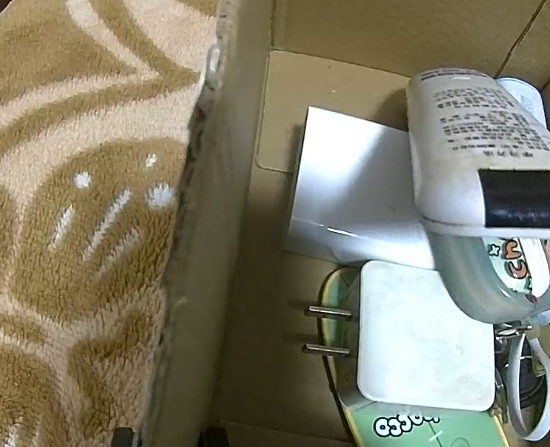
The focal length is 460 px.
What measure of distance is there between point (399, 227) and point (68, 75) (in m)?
0.184

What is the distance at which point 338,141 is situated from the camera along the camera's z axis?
0.155 meters

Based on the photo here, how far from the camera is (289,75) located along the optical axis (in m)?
0.201

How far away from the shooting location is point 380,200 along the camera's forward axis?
147mm

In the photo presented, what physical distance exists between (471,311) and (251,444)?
82 mm

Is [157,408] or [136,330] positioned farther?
[136,330]

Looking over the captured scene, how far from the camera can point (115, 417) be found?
0.148m

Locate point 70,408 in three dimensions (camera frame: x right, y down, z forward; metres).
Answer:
(-0.075, 0.068, 0.148)

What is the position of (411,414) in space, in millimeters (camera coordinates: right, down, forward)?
(49, 61, 143)

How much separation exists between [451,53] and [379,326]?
13.2cm

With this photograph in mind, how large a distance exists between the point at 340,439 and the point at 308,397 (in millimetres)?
18

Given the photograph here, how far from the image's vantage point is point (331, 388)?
0.477 feet

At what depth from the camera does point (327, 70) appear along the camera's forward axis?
0.672 feet

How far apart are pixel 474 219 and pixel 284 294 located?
9.0 cm

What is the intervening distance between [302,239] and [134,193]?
0.259 feet

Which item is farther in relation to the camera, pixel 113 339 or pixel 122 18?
pixel 122 18

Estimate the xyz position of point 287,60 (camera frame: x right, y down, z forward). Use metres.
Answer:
(0.009, -0.076, 0.205)

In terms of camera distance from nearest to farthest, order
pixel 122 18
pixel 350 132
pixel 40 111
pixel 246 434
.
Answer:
pixel 246 434
pixel 350 132
pixel 40 111
pixel 122 18

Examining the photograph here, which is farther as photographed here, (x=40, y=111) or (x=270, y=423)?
(x=40, y=111)

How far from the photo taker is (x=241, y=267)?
16.0cm

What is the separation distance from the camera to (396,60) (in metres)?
0.202

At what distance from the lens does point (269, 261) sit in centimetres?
16.2

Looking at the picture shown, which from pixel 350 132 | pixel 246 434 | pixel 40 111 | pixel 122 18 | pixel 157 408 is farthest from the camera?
pixel 122 18
